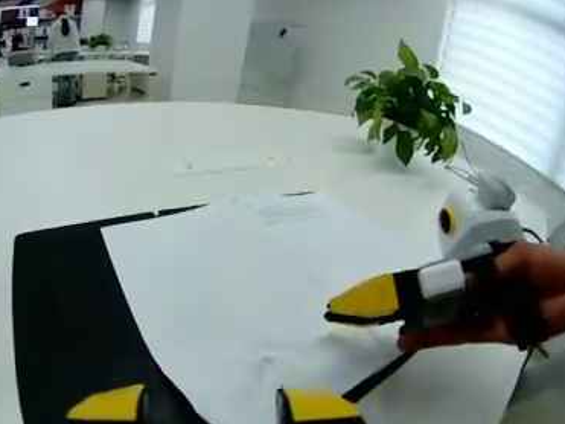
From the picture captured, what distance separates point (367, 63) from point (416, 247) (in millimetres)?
2634

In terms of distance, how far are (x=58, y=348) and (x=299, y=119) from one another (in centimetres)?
114.8

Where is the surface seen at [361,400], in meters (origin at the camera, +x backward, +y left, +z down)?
(-0.234, -0.075, 0.154)

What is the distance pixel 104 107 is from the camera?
0.86 metres

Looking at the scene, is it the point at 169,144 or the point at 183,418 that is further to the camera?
the point at 169,144

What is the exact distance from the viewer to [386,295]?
0.22 m

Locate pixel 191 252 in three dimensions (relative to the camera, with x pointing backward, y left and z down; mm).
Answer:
(-340, 100, 44)

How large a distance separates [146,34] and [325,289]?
736.4 cm

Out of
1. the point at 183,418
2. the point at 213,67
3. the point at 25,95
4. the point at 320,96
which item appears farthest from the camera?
the point at 320,96

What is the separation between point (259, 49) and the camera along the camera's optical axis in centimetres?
340.8

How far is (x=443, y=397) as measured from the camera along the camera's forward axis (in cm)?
25.1

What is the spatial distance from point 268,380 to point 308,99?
3281 mm

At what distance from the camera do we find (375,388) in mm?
248

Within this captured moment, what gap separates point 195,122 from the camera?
846 millimetres

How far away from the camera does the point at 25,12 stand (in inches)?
111.76

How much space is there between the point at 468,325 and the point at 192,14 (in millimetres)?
2947

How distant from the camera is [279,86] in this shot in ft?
11.04

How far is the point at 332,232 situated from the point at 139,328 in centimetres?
29.6

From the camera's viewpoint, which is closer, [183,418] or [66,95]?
[183,418]

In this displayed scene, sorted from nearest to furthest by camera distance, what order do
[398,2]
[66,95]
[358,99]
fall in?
[358,99]
[398,2]
[66,95]

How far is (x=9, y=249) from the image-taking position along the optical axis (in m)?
0.26

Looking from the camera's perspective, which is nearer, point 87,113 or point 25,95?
point 87,113

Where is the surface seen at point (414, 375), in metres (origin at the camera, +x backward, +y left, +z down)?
(-0.270, -0.139, 0.154)
